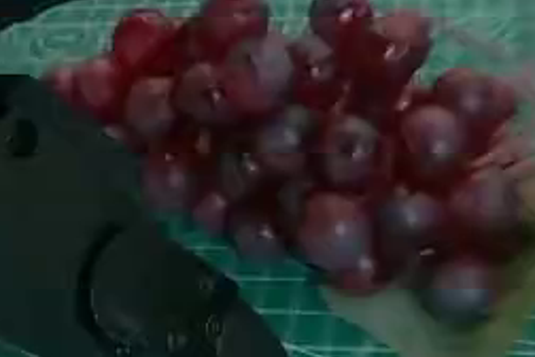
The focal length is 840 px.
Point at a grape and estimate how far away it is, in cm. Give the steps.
Location: (336, 232)
Edges: (334, 194), (334, 273)
Apparent span = 273 - 194 = 79 px
Real span: about 1.8 cm
Depth = focal length * real span / apparent span = 840 * 1.8 / 79 = 19.1 cm
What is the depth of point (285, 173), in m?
0.195
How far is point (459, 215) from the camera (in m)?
0.190
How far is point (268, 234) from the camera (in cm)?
20.1
